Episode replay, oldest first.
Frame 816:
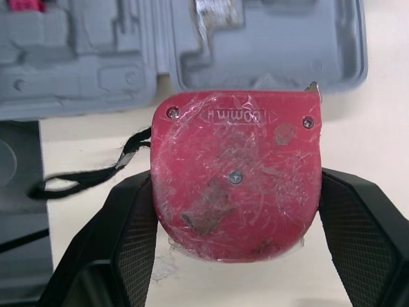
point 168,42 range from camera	7 inches.
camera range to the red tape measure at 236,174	3 inches.
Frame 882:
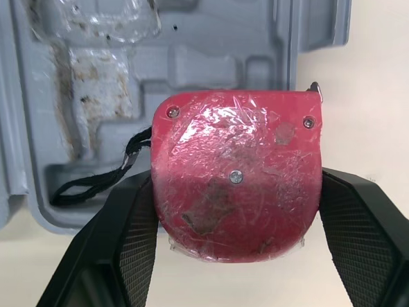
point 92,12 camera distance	5 inches.
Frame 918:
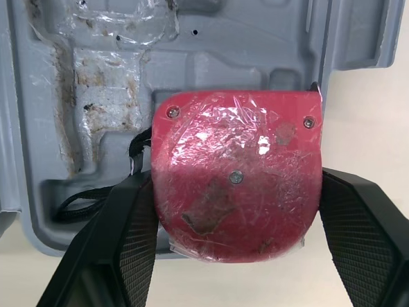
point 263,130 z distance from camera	3 inches.
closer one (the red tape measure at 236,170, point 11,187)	The red tape measure at 236,170.
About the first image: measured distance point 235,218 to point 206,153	1 inch.
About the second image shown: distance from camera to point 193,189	3 inches.
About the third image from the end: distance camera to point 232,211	3 inches.
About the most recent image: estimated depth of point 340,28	4 inches.
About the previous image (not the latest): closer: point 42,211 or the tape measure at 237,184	The tape measure at 237,184.
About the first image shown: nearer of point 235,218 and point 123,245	Point 123,245.
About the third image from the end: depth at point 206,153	4 inches.
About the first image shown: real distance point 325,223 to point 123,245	3 inches.
